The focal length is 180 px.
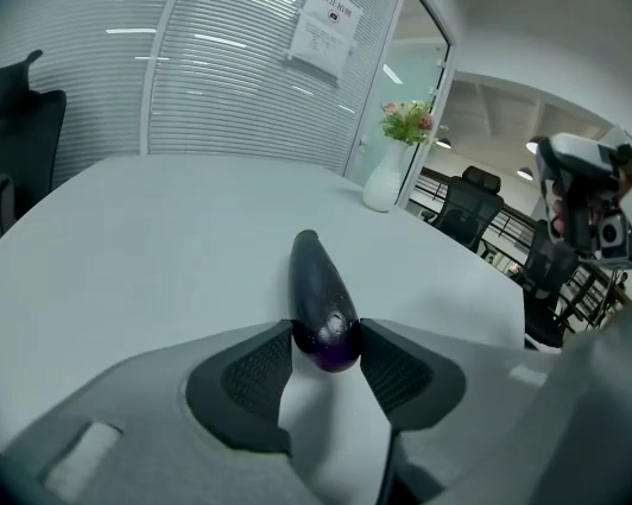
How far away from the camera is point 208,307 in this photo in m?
0.16

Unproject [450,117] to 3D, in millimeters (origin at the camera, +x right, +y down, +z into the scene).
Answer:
(3706, -3712, 3337)

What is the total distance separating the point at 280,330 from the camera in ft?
0.30

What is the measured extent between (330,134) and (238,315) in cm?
107.6

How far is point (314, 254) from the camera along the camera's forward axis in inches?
4.99

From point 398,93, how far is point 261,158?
47.37 inches

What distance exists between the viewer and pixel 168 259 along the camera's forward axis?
185 mm

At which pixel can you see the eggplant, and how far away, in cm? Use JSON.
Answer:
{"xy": [313, 277], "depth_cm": 11.4}

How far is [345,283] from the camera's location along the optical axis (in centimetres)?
22.2

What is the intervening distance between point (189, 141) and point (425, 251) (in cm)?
92.3

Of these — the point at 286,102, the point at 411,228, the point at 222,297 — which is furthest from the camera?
the point at 286,102

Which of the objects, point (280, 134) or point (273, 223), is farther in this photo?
point (280, 134)

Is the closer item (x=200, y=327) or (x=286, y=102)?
(x=200, y=327)

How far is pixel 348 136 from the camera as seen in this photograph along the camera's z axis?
0.98 metres

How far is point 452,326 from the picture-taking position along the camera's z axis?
0.620ft

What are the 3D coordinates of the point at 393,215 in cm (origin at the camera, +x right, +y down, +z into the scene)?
(23.5, -10.9, 50.2)

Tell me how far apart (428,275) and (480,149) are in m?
5.99

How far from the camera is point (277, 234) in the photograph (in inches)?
10.99
